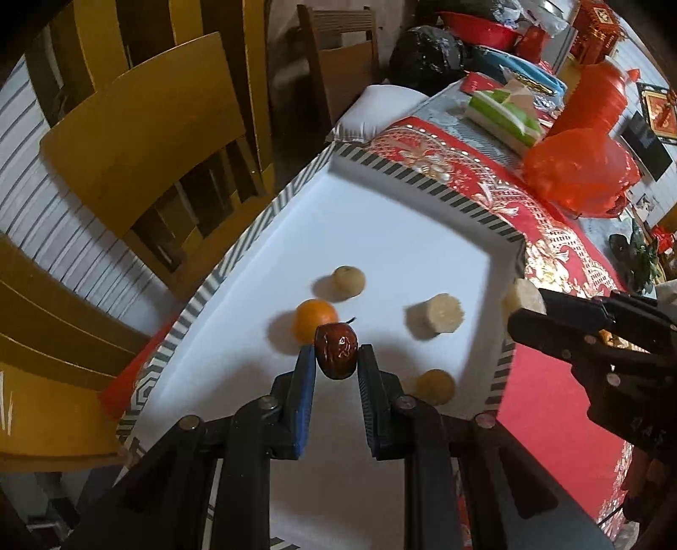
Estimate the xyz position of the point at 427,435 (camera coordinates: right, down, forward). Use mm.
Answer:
(26, 43, 62)

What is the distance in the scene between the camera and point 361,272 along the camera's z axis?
19.8 cm

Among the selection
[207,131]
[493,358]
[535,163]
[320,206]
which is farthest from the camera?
[207,131]

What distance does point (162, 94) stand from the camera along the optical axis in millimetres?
289

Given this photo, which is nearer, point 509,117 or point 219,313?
point 219,313

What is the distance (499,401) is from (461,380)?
42 mm

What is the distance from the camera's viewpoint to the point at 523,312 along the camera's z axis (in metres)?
0.108

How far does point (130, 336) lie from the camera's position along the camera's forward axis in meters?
0.546

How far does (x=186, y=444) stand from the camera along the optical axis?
5.6cm

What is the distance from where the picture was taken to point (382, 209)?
0.251m

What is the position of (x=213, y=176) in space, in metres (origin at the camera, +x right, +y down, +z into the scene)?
(-0.329, -0.290, 0.598)

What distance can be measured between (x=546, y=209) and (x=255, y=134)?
2.369 ft

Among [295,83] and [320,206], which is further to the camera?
[295,83]

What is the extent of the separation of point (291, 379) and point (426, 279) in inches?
6.50

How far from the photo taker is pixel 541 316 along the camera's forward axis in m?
0.099

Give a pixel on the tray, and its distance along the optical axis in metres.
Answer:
(427, 180), 0.232 metres

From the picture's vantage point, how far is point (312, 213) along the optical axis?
241 mm

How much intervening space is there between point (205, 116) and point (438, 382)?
579 millimetres
